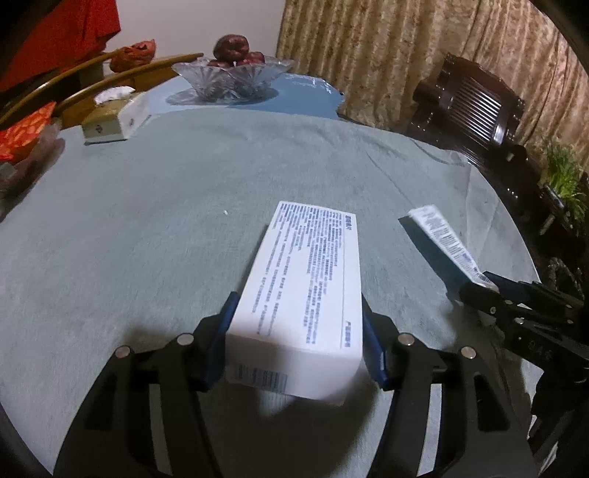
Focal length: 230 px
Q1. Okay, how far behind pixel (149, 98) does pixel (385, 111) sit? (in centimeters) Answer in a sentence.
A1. Pixel (385, 111) is more remote from the camera than pixel (149, 98) by 124.7 cm.

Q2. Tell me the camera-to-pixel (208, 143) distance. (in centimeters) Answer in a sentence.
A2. The distance from the camera to pixel (208, 143) is 25.3 cm.

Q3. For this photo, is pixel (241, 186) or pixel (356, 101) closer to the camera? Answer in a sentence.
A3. Between pixel (241, 186) and pixel (356, 101), the one that comes first in depth is pixel (241, 186).

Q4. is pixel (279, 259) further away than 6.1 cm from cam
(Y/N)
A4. Y

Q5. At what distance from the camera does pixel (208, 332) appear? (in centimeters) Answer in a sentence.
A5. The z-distance from the camera to pixel (208, 332) is 8.0 cm.

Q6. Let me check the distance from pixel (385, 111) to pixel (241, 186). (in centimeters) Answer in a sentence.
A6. The Euclidean distance from pixel (385, 111) to pixel (241, 186) measures 200.6 cm.

